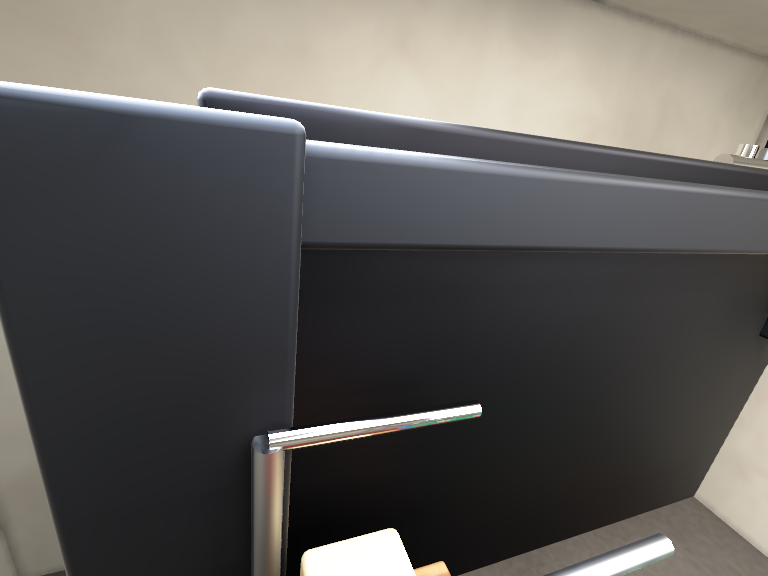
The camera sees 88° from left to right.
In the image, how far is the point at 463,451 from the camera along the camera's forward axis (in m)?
1.16

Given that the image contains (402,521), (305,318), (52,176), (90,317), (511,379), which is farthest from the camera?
(402,521)

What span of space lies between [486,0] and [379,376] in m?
1.56

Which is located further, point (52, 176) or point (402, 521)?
point (402, 521)

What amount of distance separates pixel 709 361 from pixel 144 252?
5.892ft

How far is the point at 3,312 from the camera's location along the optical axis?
524mm

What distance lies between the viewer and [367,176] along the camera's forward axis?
64.2 cm

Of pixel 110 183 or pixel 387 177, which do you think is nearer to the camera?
pixel 110 183

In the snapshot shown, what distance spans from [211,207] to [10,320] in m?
0.30

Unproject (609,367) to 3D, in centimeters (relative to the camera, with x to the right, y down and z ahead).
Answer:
(70.8, 25.0, 125.2)

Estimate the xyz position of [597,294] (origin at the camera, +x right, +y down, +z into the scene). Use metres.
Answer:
(0.588, 0.018, 1.098)

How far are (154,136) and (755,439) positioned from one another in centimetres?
349.0

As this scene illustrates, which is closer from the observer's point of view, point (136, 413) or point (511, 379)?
point (136, 413)

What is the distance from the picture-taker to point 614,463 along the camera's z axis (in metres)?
1.50

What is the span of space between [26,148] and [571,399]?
1.37 m

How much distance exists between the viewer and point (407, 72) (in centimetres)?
159.0

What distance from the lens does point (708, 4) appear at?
1.62 m

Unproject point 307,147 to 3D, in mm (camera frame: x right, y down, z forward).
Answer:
(-115, -211, 599)

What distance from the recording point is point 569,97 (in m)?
1.89

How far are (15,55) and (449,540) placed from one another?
6.603 ft

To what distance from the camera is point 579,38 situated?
179.0 centimetres

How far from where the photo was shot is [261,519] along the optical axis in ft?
2.50

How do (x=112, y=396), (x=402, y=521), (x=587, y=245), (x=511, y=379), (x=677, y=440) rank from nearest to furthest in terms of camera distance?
(x=112, y=396), (x=587, y=245), (x=511, y=379), (x=402, y=521), (x=677, y=440)
